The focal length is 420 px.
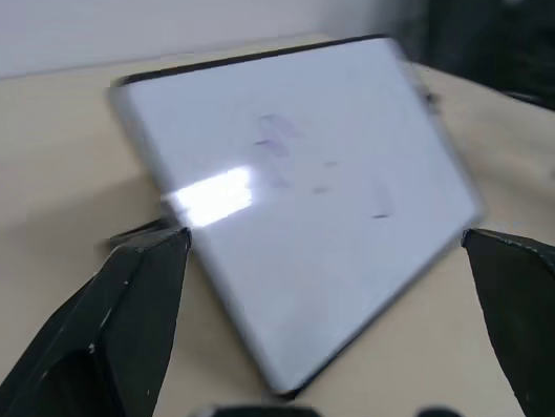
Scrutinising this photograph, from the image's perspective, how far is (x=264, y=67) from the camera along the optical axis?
0.914 feet

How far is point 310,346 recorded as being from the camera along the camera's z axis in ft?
0.739

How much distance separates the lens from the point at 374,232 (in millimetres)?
279

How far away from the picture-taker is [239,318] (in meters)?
0.218

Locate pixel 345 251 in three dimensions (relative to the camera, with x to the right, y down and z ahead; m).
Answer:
(0.043, 0.028, 0.262)

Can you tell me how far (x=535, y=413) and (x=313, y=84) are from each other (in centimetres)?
25.9

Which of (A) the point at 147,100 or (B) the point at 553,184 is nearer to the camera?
(A) the point at 147,100

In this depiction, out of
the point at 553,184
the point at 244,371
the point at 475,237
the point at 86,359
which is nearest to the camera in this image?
the point at 86,359

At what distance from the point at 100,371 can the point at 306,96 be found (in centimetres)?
25.6

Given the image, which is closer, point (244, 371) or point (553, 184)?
point (244, 371)

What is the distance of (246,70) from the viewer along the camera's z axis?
27.0 cm

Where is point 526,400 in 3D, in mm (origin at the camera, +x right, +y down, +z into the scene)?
(47, 37, 76)

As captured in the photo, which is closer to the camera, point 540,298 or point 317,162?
point 540,298

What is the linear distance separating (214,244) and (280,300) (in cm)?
4.8

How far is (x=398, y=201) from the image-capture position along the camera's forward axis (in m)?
0.303

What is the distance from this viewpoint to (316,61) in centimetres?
30.7

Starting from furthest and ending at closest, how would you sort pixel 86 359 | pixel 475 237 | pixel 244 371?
pixel 244 371, pixel 475 237, pixel 86 359

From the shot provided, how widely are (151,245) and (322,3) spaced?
2.864ft

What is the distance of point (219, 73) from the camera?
258 mm

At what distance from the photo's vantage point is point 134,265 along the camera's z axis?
0.073 meters

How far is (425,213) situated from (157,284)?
27.3 centimetres

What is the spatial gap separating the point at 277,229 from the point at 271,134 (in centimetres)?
6.2

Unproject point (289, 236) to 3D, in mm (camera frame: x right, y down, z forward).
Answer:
(7, 17, 245)
